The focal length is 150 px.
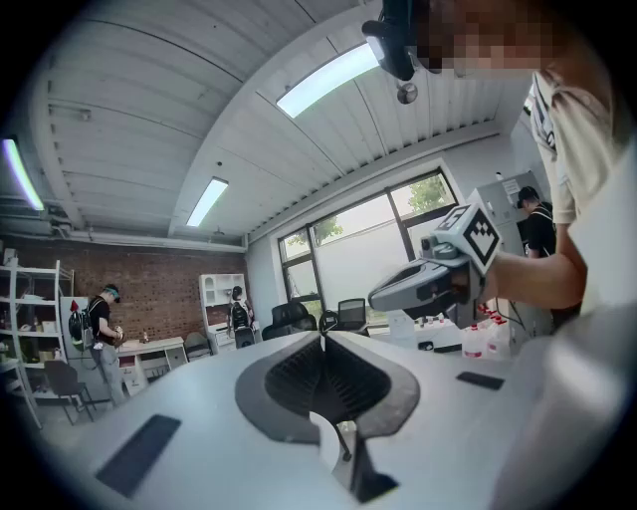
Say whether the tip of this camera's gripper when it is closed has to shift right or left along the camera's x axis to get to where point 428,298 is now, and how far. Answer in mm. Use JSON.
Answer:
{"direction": "right", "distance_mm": 125}

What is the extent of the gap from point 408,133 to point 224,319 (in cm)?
482.1

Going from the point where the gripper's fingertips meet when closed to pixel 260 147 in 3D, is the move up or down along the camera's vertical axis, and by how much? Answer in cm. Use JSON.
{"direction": "up", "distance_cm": 131.7}

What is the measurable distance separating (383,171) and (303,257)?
224.3cm

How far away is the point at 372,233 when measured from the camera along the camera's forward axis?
248.6 cm

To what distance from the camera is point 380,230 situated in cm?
241.4

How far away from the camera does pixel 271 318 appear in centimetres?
327.5

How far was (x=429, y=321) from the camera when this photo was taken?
1.761m

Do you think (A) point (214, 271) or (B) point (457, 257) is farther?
(A) point (214, 271)

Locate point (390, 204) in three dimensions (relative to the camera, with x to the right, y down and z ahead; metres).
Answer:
(1.147, -0.846, 2.252)

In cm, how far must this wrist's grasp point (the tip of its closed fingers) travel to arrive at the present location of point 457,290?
17.4

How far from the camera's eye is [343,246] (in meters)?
2.766

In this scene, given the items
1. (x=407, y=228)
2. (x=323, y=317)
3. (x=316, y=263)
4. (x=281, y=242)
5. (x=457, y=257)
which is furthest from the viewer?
(x=281, y=242)

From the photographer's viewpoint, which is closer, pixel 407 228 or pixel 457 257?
pixel 457 257

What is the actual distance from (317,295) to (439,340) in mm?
2241

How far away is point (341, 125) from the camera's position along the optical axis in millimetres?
1362

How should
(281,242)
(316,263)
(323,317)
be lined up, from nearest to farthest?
(323,317) < (316,263) < (281,242)

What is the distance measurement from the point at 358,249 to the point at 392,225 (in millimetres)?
707

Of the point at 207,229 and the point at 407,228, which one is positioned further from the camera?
the point at 207,229

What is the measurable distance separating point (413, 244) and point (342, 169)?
1.609 meters

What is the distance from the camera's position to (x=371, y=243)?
8.170 ft

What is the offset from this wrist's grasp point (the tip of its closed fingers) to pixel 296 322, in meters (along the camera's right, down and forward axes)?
(-0.232, 0.551, 1.182)

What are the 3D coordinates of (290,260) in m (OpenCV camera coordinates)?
(-0.711, 0.101, 3.439)

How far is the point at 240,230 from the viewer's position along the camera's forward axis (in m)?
3.379

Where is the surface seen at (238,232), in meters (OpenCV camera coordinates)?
(-2.055, -0.590, 3.441)

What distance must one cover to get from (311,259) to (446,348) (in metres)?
2.769

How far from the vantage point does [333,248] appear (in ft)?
9.435
